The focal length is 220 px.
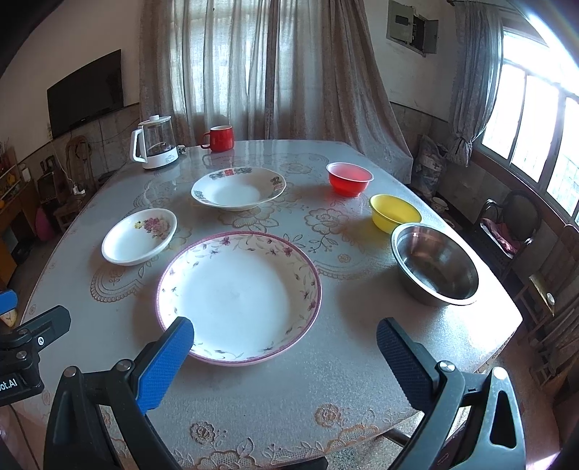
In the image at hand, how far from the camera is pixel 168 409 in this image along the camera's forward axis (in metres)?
0.163

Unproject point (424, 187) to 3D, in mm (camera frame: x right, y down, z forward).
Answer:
(1659, -766, 2174)

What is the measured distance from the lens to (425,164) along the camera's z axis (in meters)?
2.061

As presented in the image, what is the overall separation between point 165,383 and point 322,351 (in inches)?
7.54

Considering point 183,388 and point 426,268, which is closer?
point 183,388

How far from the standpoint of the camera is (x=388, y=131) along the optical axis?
1.668 m

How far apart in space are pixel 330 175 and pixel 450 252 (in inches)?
12.16

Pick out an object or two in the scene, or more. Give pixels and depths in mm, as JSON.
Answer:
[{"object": "desk", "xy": [347, 380], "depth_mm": 203}, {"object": "large flowered plate", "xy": [239, 297], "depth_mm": 275}, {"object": "steel bowl", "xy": [434, 268], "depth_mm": 328}]

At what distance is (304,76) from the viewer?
1386 mm

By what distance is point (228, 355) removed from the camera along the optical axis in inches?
8.24

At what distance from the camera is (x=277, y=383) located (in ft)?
0.657

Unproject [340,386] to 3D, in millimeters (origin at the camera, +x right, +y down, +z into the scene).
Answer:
(59, 141, 199)

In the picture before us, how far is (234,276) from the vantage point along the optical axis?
0.299 meters

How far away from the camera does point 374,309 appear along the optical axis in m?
0.273

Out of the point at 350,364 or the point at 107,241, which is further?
the point at 107,241

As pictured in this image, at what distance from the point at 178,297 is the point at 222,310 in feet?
0.207

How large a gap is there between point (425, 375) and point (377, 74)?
2126mm

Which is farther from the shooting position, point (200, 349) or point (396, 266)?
point (396, 266)
